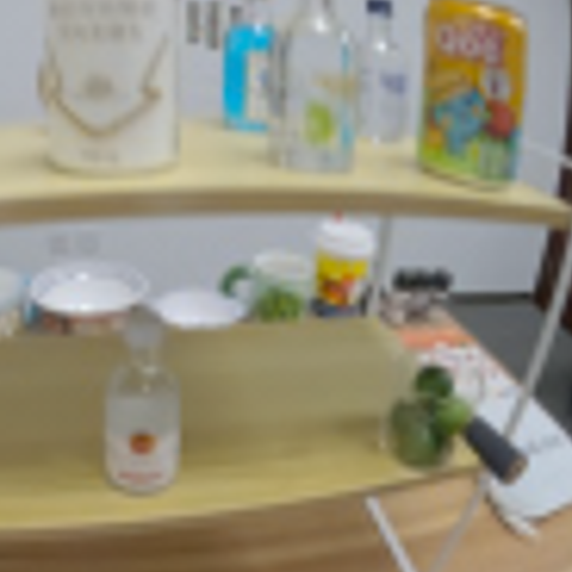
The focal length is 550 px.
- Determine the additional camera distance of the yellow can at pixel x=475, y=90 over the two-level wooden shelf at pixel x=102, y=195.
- ~5.5 cm.
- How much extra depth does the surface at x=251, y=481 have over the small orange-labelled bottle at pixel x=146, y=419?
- ~4.4 cm.
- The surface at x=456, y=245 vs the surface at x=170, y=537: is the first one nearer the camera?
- No.
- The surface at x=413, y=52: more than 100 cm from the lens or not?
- Yes.
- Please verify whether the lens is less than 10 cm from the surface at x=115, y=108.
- No.
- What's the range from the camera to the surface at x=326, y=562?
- ~42.9 cm.
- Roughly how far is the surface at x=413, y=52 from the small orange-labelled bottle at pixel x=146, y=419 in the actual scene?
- ~234.9 cm.
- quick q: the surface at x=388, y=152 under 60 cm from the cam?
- Yes.
